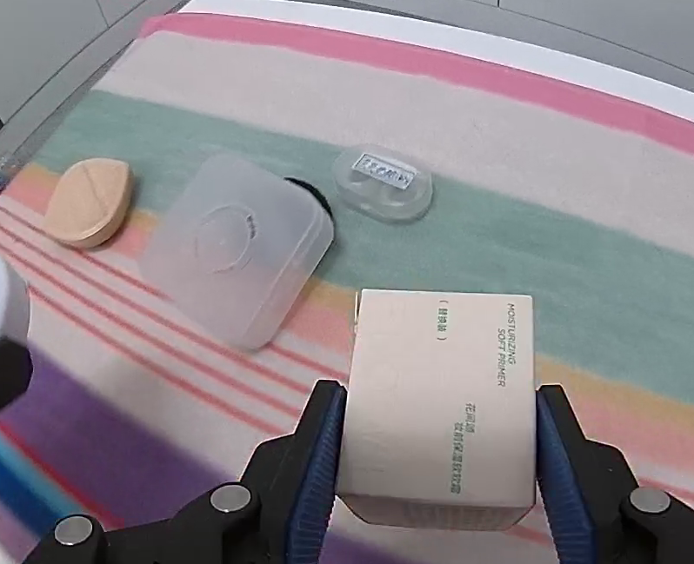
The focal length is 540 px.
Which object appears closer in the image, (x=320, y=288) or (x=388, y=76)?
(x=320, y=288)

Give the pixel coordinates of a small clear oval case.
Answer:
[383, 181]

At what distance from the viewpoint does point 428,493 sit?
0.333 feet

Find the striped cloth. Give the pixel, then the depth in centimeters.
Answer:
(604,251), 26.2 centimeters

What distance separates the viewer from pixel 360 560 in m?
0.209

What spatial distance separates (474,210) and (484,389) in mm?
193

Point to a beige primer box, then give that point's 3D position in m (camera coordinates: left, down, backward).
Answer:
(439, 397), at (-0.019, 0.024, -0.110)

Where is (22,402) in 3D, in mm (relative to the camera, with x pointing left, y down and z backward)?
(196, 72, -271)

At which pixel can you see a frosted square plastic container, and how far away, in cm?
(239,258), 25.2 cm

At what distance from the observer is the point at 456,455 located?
0.104 m

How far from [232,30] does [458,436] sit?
0.413m

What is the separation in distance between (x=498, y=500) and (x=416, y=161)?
0.793 ft

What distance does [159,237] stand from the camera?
27.1 centimetres

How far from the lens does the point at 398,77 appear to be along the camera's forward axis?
13.78 inches

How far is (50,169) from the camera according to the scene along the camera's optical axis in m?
0.365

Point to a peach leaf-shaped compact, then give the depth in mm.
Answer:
[91, 211], 311 mm

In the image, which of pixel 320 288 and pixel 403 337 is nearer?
pixel 403 337

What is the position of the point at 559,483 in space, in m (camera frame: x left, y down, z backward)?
(-0.038, 0.037, -0.087)

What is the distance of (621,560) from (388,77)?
34.2 cm

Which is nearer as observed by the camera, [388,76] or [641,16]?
[388,76]

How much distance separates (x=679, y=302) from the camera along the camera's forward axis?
24.0 cm

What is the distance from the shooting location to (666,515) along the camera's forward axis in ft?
0.209
